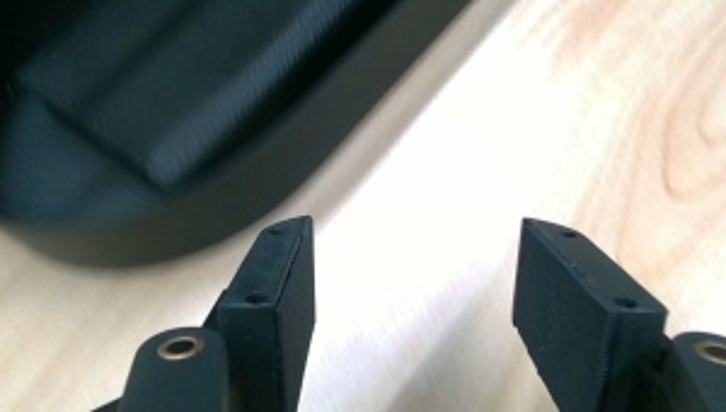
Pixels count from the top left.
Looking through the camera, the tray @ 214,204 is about 149 mm away.
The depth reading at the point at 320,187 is 169 mm.
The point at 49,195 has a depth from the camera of 190 mm.
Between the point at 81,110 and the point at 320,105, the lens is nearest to the point at 320,105.
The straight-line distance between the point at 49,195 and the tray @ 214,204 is 83 mm.
